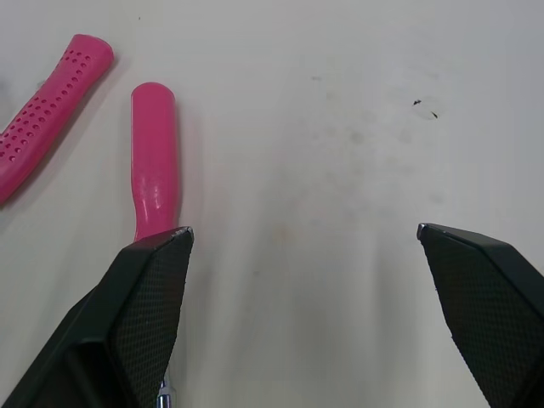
depth of the spot at (470, 235): 8.4 centimetres.
range to the spot at (110, 309): 5.9 centimetres.
closest to lens, the spot at (183, 158) or the spot at (137, 371): The spot at (137, 371).
the spot at (320, 104)–the spot at (110, 309) distance: 15.6 centimetres.
the spot at (320, 104) camera depth: 18.5 centimetres.
camera range gap the spot at (274, 311) over the spot at (511, 313): 8.0 centimetres.
